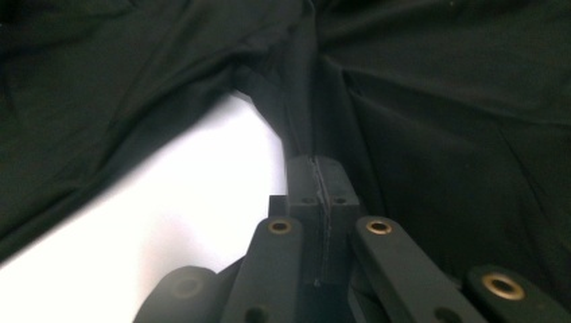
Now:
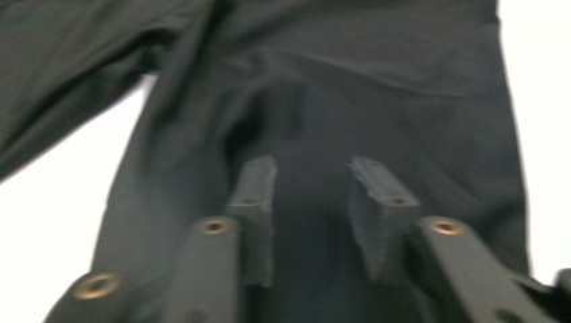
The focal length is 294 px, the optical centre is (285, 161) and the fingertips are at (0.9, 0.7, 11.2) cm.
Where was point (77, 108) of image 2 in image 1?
[165, 127]
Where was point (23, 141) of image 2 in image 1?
[117, 158]
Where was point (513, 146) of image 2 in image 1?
out of view
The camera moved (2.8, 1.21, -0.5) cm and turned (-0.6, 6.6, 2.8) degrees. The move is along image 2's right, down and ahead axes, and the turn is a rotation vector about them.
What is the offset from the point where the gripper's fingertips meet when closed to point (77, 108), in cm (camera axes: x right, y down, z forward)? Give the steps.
In image 1: (165, 127)
Lens distortion: small
With the camera's turn undone = (165, 127) rotated by (0.6, -6.6, -2.8) degrees = (121, 129)
Parallax in x = 121 - 77 = 44 px
Pixels from centre = 121 - 285 = -164 px
Depth = (focal length * move right - pixels from centre * move ahead) / parallax = (294 * 2.8 - (-164) * (-0.5)) / 44 = (823.2 - 82) / 44 = 741.2 / 44 = 16.8 cm
Right of the camera = (x - centre x) * depth / focal length = (77 - 285) * 16.8 / 294 = -11.9 cm
Down from the camera = (y - centre y) * depth / focal length = (108 - 161) * 16.8 / 294 = -3.0 cm
From the fingertips = (right, down, depth) - fingertips = (-11.9, -3.0, 16.8) - (0.9, 0.7, 11.2) = (-12.8, -3.7, 5.6) cm
Would the fingertips close on that exact spot? no
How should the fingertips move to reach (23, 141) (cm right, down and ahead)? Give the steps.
In image 1: (117, 158)
Lens distortion: small
With the camera's turn undone = (117, 158) rotated by (0.6, -6.6, -2.8) degrees = (69, 164)
Parallax in x = 69 - 23 = 46 px
Pixels from centre = 69 - 285 = -216 px
Depth = (focal length * move right - pixels from centre * move ahead) / parallax = (294 * 2.8 - (-216) * (-0.5)) / 46 = (823.2 - 108) / 46 = 715.2 / 46 = 15.5 cm
Right of the camera ≈ -14.0 cm
Down from the camera ≈ -1.0 cm
From the fingertips = (right, down, depth) - fingertips = (-14.0, -1.0, 15.5) - (0.9, 0.7, 11.2) = (-14.9, -1.7, 4.3) cm
Would the fingertips close on that exact spot? no
